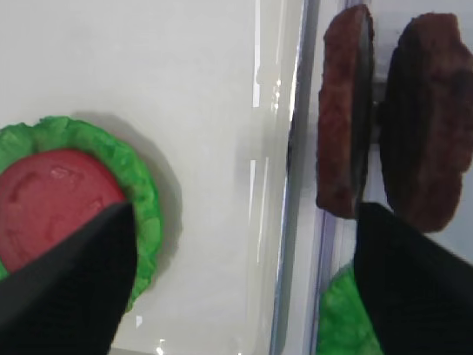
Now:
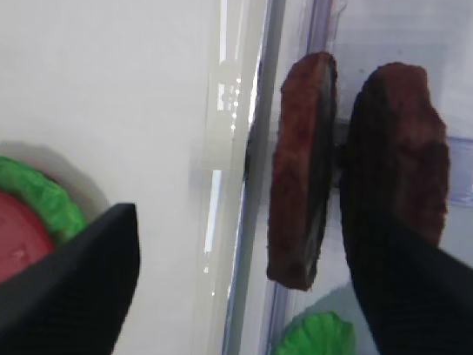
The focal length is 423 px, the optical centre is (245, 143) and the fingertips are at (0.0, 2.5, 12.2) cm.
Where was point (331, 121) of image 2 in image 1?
[370, 76]
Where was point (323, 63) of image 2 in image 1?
[361, 11]
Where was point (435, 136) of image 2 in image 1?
[465, 65]
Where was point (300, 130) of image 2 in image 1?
[343, 67]
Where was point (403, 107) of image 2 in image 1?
[435, 45]
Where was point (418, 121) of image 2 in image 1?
[449, 54]
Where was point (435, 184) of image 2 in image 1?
[465, 106]
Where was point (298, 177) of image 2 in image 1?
[342, 108]
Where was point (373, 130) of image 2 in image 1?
[409, 75]
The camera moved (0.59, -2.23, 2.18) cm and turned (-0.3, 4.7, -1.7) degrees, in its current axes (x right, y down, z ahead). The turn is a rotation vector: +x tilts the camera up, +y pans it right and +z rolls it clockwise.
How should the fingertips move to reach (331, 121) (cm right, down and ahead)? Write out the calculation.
Same point in image 1: (370, 76)
Lens distortion: small
Corrected for the turn = (370, 76) rotated by (0.3, -4.7, 1.7) degrees = (335, 78)
Disparity in y = 78 - 121 = -43 px
Pixels from centre = 78 - 143 = -65 px
Depth = (focal length * move down - pixels from centre * move ahead) / disparity = (423 * (-2.23) - (-65) * 2.18) / (-43) = (-943.29 - (-141.7)) / (-43) = -801.59 / (-43) = 18.6 cm
Right of the camera = (x - centre x) * depth / focal length = (331 - 245) * 18.6 / 423 = 3.8 cm
Down from the camera = (y - centre y) * depth / focal length = (121 - 143) * 18.6 / 423 = -1.0 cm
From the fingertips = (right, down, depth) - fingertips = (3.8, -1.0, 18.6) - (0.0, 2.5, 12.2) = (3.8, -3.5, 6.4) cm
Between the fingers? no
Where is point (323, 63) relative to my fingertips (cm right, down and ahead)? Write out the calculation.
Same point in image 1: (361, 11)
Lens distortion: small
Corrected for the turn = (361, 11) rotated by (0.3, -4.7, 1.7) degrees = (328, 14)
Disparity in y = 14 - 63 = -49 px
Pixels from centre = 14 - 143 = -129 px
Depth = (focal length * move down - pixels from centre * move ahead) / disparity = (423 * (-2.23) - (-129) * 2.18) / (-49) = (-943.29 - (-281.22)) / (-49) = -662.07 / (-49) = 13.5 cm
Right of the camera = (x - centre x) * depth / focal length = (323 - 245) * 13.5 / 423 = 2.5 cm
Down from the camera = (y - centre y) * depth / focal length = (63 - 143) * 13.5 / 423 = -2.6 cm
From the fingertips = (right, down, depth) - fingertips = (2.5, -2.6, 13.5) - (0.0, 2.5, 12.2) = (2.5, -5.1, 1.3) cm
Between the fingers? no
